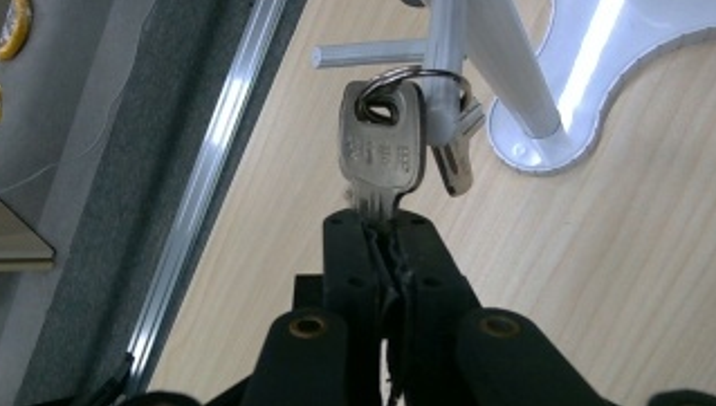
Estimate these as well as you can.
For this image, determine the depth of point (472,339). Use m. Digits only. 0.068
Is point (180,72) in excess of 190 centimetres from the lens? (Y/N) N
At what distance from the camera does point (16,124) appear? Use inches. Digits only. 60.2
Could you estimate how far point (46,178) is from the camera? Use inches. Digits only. 56.4
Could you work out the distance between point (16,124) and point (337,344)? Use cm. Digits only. 185.3
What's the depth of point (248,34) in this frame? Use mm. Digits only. 1140
